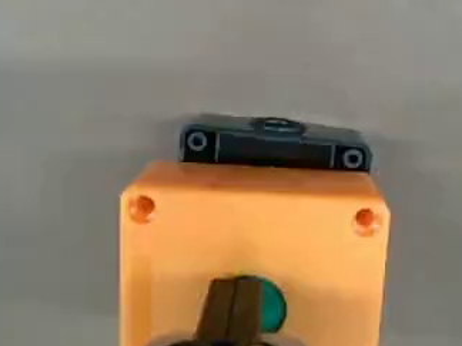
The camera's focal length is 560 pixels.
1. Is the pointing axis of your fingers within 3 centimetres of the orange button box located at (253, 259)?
Yes.
